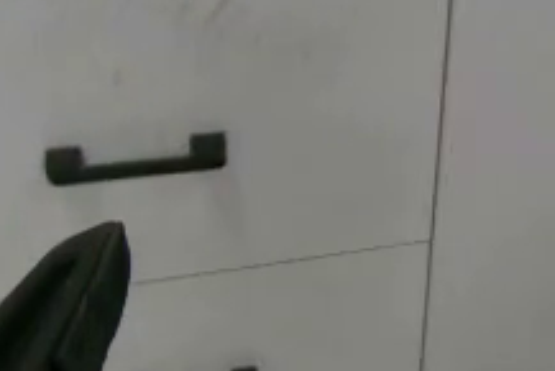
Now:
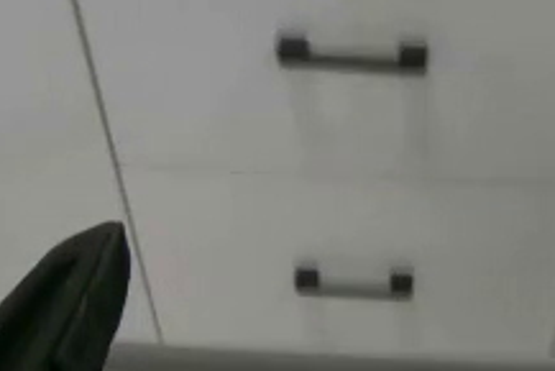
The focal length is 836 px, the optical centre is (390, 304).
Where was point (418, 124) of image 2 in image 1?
[229, 216]
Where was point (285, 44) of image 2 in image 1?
[54, 157]
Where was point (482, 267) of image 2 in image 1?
[328, 345]
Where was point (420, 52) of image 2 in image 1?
[217, 141]
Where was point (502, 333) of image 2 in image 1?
out of view
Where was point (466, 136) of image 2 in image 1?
[285, 219]
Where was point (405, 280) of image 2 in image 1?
out of view
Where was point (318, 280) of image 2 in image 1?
out of view
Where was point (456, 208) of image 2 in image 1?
[289, 293]
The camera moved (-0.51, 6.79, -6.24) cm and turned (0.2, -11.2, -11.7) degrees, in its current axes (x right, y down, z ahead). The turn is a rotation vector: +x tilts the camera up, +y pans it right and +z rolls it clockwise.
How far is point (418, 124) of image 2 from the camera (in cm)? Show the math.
Same point in image 1: (229, 216)
Lens distortion: small
With the camera's turn undone = (229, 216) rotated by (-0.2, 11.2, 11.7) degrees = (414, 207)
Parallax in y = 207 − 124 = 83 px
Pixels from centre = 207 − 304 = -97 px
Depth = (focal length × move down − pixels from centre × move ahead) ÷ parallax = (836 × 6.79 − (-97) × (-6.24)) ÷ 83 = (5676.44 − 605.28) ÷ 83 = 5071.16 ÷ 83 = 61.1 cm
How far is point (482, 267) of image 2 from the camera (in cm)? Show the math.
Same point in image 1: (328, 345)
Lens distortion: small
With the camera's turn undone = (328, 345) rotated by (-0.2, 11.2, 11.7) degrees = (484, 351)
Parallax in y = 351 − 267 = 84 px
Pixels from centre = 351 − 304 = 47 px
Depth = (focal length × move down − pixels from centre × move ahead) ÷ parallax = (836 × 6.79 − 47 × (-6.24)) ÷ 84 = (5676.44 − (-293.28)) ÷ 84 = 5969.72 ÷ 84 = 71.1 cm
